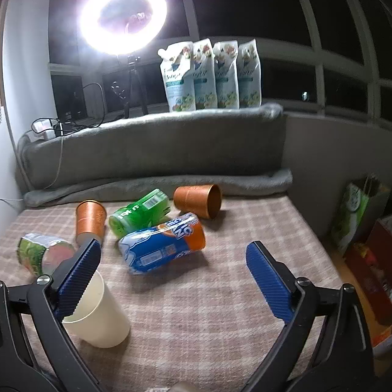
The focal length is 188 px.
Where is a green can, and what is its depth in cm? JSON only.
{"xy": [140, 216], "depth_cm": 33.1}
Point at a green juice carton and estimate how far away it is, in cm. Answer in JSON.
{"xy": [41, 250], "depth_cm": 21.5}
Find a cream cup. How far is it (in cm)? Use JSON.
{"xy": [98, 316], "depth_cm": 13.6}
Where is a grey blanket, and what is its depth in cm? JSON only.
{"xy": [156, 143], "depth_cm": 45.2}
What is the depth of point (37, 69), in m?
0.545
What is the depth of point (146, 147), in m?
0.460
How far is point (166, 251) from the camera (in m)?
0.258
